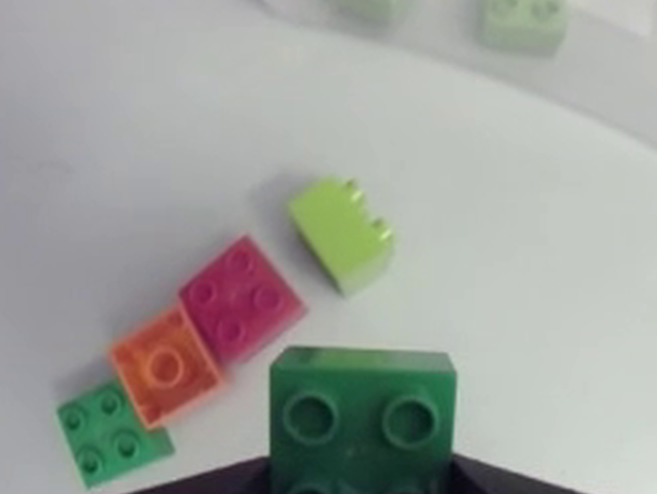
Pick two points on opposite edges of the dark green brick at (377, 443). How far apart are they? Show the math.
Real size: about 2.9 cm
Edges: (271, 443), (452, 443)
Apparent size = 452 - 271 = 181 px
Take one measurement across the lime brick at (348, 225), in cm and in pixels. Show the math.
Real size: about 2.3 cm
Edges: (310, 255), (370, 210)
Apparent size = sqrt((370 - 310)^2 + (255 - 210)^2) = 75 px
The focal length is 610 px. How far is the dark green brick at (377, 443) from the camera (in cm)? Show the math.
Distance = focal length * real size / apparent size = 610 * 2.9 / 181 = 9.8 cm
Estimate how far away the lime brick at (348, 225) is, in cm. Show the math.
Distance = focal length * real size / apparent size = 610 * 2.3 / 75 = 18.7 cm
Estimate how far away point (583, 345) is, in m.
0.210
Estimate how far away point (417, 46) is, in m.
0.226
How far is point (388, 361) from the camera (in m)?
0.100
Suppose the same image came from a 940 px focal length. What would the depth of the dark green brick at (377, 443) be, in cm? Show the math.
Distance = focal length * real size / apparent size = 940 * 2.9 / 181 = 15.1 cm
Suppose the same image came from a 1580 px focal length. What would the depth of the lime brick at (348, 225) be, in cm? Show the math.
Distance = focal length * real size / apparent size = 1580 * 2.3 / 75 = 48.5 cm
